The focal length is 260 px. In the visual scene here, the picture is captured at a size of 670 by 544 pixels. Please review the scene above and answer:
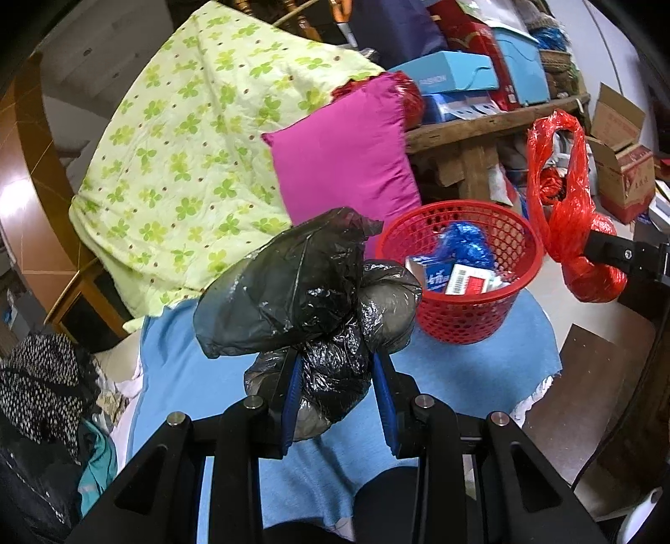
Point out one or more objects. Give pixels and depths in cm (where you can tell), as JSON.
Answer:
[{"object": "green flowered quilt", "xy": [188, 146], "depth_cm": 88.0}, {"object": "magenta pillow", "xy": [346, 159], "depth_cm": 42.0}, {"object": "blue bag", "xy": [464, 246], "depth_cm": 37.7}, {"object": "basket", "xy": [464, 309]}, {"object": "red bag", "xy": [573, 234]}, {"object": "blue cloth", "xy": [188, 375], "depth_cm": 55.9}]

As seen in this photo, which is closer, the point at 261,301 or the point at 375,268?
the point at 261,301

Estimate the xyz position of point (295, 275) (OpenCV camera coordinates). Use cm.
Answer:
(-1.5, -0.4, 9.5)

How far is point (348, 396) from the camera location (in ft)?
0.367

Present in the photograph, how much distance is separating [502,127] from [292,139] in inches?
22.18

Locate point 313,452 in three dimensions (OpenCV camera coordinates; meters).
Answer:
(-0.028, 0.220, 0.293)

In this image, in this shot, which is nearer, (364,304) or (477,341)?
(364,304)

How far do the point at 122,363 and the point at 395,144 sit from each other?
113.3cm

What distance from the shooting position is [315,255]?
0.317 ft

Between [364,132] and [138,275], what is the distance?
45.83 inches

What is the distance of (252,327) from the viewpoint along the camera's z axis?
96mm

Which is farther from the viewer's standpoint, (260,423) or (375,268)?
(375,268)

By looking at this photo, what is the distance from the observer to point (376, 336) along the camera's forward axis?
11.5 centimetres

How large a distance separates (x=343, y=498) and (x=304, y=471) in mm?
66

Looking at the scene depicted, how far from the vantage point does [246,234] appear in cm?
101.4

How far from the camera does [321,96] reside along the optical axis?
0.548 m

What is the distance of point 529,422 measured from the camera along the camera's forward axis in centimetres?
33.3

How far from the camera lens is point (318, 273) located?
96 mm
